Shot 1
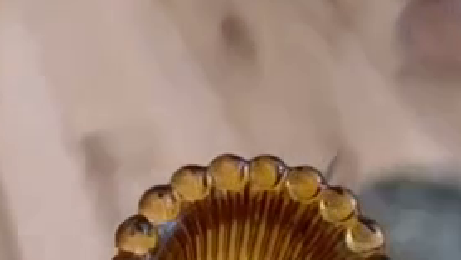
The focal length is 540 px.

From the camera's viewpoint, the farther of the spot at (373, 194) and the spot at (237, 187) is the spot at (373, 194).
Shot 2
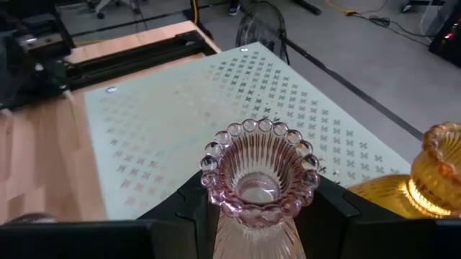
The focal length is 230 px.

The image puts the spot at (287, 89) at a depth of 25.8 centimeters.
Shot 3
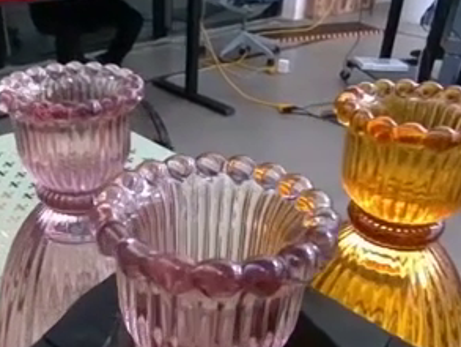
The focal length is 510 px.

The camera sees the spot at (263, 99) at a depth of 292.7 centimeters.
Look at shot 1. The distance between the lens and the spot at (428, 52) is 36.0 centimeters.
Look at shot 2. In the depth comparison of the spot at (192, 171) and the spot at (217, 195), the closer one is the spot at (217, 195).
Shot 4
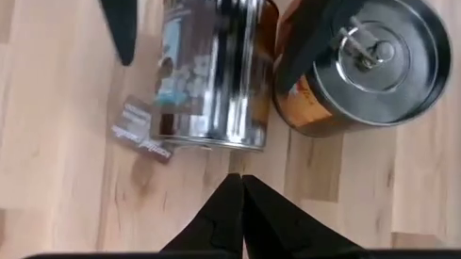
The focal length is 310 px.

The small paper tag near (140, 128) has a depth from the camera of 23.2 centimeters.
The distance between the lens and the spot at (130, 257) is 3.4 centimeters.
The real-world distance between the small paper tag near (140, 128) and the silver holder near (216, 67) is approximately 10.2 centimeters.
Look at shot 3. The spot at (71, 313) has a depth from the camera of 8.0 centimeters.
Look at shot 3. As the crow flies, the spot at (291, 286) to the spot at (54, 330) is 3.5 centimeters.
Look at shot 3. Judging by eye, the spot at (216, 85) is 306.0 centimeters from the camera.
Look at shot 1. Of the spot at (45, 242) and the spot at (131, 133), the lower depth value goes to the spot at (45, 242).
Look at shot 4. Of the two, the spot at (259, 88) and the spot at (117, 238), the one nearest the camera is the spot at (259, 88).
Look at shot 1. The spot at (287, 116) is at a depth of 31.9 centimeters.
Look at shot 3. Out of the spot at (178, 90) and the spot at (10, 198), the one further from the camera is the spot at (178, 90).
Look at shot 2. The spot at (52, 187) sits 34.2 centimeters from the camera.
